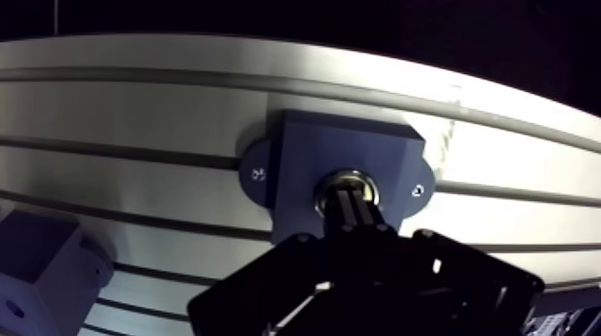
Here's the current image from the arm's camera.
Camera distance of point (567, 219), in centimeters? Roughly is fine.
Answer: About 22 cm.
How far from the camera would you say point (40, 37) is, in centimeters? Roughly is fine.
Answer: 16 cm.
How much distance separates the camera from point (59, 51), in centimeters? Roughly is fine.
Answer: Around 17 cm.
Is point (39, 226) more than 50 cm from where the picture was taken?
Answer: nope
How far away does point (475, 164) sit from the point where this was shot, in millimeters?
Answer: Around 202 mm.
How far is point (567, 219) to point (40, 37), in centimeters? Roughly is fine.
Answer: Straight line: 43 cm.
